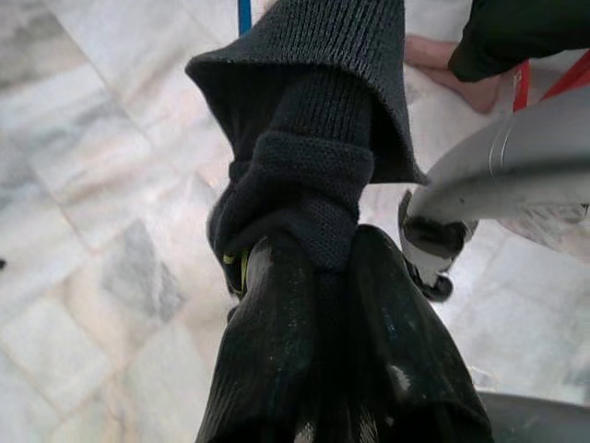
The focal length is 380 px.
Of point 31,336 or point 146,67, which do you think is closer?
point 31,336

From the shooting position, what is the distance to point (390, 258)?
2.88 inches

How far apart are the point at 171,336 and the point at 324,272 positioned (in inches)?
31.74

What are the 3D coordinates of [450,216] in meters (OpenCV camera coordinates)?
(0.164, -0.007, 0.400)

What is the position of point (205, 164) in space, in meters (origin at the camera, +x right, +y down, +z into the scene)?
(-0.226, -0.141, 0.915)

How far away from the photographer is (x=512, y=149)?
30.3 centimetres

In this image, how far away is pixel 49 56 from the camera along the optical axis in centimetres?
104.2

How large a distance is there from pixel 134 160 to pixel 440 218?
782 millimetres

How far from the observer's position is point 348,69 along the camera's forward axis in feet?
0.259

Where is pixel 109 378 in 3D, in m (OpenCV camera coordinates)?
(-0.395, 0.327, 0.781)

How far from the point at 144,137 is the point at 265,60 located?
3.137 ft

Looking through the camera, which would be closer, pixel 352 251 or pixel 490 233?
pixel 352 251

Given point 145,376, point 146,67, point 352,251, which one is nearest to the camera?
point 352,251

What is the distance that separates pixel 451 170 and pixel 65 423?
869mm

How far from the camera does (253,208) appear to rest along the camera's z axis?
0.098 m

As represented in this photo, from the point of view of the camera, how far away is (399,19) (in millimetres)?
83

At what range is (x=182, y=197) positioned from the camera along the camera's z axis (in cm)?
89.3

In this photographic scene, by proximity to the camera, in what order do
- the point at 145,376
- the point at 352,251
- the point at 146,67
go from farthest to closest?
1. the point at 146,67
2. the point at 145,376
3. the point at 352,251

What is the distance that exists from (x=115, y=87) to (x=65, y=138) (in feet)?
0.616

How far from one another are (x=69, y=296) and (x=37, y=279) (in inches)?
3.74

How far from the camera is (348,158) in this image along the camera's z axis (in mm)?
81

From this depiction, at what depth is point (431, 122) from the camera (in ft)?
3.040

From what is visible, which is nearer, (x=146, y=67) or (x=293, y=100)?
(x=293, y=100)
